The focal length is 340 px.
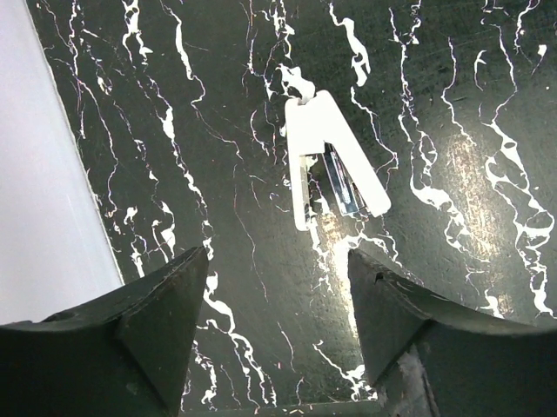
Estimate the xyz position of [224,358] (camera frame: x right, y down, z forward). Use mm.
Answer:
(-58, 152, 350)

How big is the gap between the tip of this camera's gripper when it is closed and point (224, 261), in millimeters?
188

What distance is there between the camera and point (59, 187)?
1.176 feet

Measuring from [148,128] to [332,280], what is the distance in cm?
22.4

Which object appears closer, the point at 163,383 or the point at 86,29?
the point at 163,383

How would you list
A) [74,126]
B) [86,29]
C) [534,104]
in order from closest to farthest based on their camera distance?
[534,104] < [86,29] < [74,126]

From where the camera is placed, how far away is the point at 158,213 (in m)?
0.338

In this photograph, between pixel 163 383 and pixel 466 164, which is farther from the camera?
pixel 466 164

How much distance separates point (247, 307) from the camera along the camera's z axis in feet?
1.087

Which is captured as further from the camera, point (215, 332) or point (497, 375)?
point (215, 332)

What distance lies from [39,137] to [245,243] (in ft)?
0.812

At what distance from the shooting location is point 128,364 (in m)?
0.073

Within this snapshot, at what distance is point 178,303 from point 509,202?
10.09 inches

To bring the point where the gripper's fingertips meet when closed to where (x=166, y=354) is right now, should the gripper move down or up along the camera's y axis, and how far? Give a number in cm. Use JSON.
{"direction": "down", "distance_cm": 2.2}

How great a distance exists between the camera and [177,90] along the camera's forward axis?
0.309 meters

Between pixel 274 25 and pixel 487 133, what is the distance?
7.36 inches

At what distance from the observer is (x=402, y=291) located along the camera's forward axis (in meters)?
0.094

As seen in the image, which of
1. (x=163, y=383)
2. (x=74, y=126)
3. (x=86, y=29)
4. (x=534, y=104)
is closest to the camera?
(x=163, y=383)

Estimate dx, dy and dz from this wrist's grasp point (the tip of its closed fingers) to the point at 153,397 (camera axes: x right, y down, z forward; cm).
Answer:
(-3.1, 3.0, -6.1)

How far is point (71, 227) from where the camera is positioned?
1.189ft

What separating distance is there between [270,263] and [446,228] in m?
0.153

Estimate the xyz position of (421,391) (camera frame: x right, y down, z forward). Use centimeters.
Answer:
(3.1, 3.9, 7.3)

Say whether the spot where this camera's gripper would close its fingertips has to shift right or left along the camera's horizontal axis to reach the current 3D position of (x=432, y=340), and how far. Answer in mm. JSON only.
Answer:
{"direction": "right", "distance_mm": 33}

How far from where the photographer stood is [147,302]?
8.5 centimetres

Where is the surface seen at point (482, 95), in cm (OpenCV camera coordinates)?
(14.9, -8.5, 24.7)

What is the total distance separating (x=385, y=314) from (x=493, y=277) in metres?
0.223

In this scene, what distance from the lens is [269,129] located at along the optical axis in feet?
0.962
